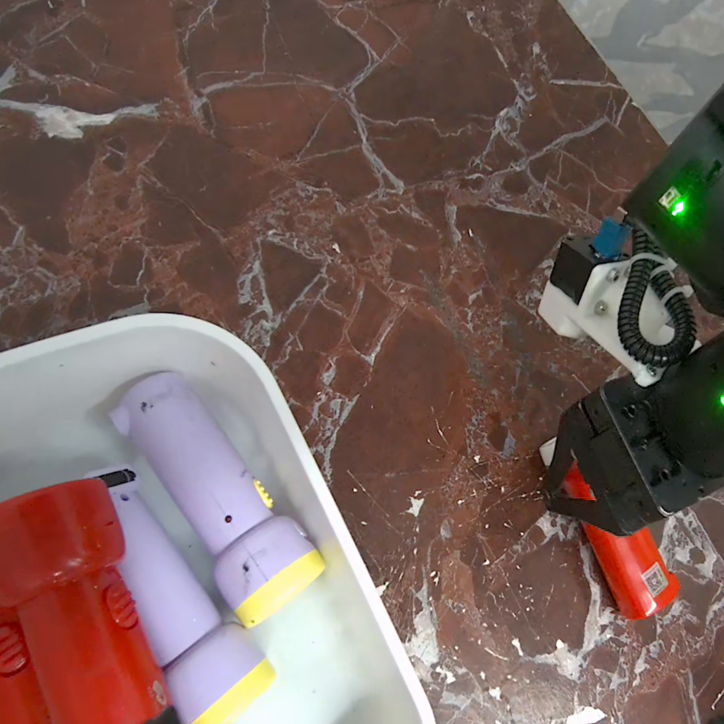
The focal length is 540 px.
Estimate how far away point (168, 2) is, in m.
0.357
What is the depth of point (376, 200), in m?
0.374
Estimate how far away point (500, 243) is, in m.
0.402
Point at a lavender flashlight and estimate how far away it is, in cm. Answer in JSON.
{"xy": [270, 560], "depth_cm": 24.2}
